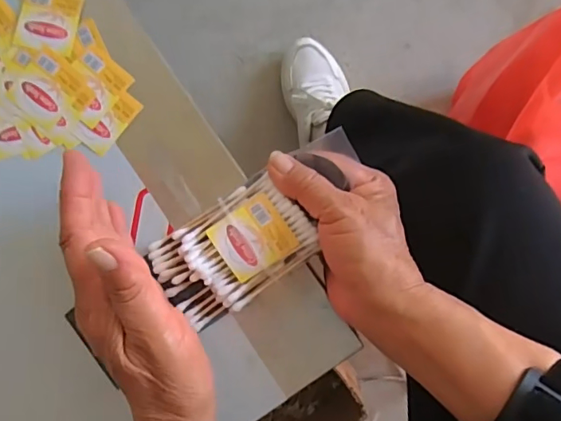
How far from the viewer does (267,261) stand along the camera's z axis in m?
0.301

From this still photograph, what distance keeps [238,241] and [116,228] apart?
0.242ft

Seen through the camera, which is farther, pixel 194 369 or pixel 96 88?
pixel 96 88

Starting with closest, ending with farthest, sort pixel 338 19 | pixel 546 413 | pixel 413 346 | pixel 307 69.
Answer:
pixel 546 413 < pixel 413 346 < pixel 307 69 < pixel 338 19

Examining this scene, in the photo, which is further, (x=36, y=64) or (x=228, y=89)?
(x=228, y=89)

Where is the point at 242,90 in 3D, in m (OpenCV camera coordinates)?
(-0.060, -0.190, 0.786)

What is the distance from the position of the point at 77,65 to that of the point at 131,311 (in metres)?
0.181

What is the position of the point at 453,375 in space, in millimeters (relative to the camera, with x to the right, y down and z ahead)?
(88, 84, 256)

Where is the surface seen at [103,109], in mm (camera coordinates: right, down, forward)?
(-115, -65, 318)

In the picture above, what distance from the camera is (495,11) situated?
782 millimetres

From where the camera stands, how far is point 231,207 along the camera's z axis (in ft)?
1.004

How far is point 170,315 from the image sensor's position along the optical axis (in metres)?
0.234

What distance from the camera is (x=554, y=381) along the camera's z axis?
0.239m

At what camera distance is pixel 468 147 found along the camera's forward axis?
12.42 inches

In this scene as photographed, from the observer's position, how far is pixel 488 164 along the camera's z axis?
0.303 metres

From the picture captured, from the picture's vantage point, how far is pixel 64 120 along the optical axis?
1.047 ft

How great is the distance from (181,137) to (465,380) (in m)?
0.215

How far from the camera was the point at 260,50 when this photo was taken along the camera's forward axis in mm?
791

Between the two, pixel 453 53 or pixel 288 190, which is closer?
pixel 288 190

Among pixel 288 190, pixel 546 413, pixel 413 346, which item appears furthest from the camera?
pixel 288 190

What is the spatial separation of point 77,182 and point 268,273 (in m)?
0.121

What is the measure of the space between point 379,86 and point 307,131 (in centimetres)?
17.5

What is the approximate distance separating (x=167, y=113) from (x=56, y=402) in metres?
0.254
